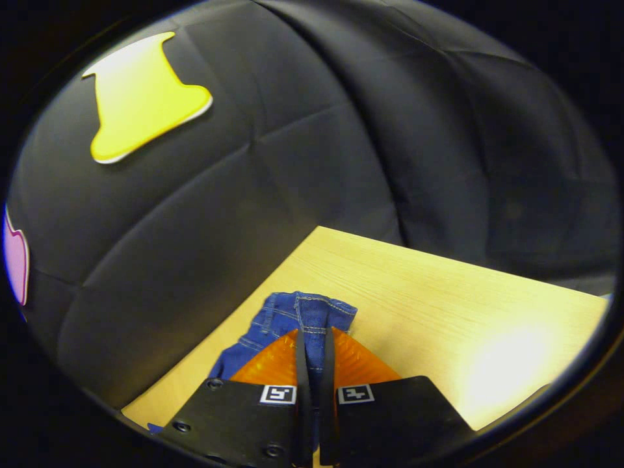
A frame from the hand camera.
Of point x=260, y=232 and point x=400, y=251, the shallower in depth is point x=400, y=251.
Point x=418, y=175 appears at a camera distance of 16.3 in.
In the real scene, point x=427, y=257 and point x=400, y=251 are separated by 1.5 in, point to point.
Taking depth into account, point x=401, y=178 and point x=202, y=101 are 17.1 in apart.
From the lens, point x=401, y=178 is about 17.4 in away.
In camera coordinates, point x=427, y=257 has a depth of 8.2 in.
Point x=236, y=182 has a depth from the camera of 10.9 in.
